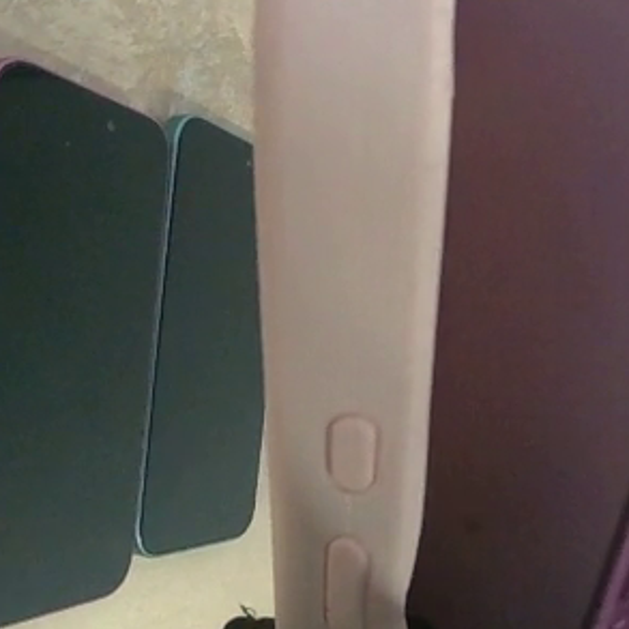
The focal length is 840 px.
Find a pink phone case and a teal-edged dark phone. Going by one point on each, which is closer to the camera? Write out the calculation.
Pink phone case: pixel (348, 170), depth ≈ 5.9 cm
Teal-edged dark phone: pixel (205, 342), depth ≈ 29.0 cm
Comparison: 5.9 < 29.0
Closer to the camera: pink phone case
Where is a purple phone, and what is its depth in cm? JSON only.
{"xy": [595, 320], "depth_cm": 6.7}
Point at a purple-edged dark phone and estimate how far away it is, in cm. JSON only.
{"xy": [59, 353], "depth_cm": 22.8}
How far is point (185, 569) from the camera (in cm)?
30.3
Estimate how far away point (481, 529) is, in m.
0.079
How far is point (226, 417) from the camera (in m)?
0.306
